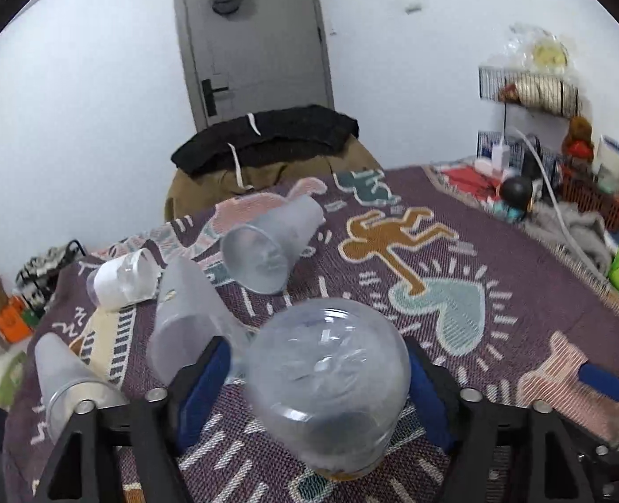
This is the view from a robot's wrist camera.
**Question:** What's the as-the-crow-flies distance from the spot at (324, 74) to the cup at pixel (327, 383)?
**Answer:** 183.2 centimetres.

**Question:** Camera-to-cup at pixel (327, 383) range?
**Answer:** 7.2 centimetres.

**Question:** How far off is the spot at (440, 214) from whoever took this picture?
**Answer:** 40.2 centimetres.

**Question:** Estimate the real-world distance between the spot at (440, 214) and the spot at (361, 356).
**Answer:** 38.9 centimetres.

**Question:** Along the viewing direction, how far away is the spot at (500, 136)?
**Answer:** 57.0 centimetres.

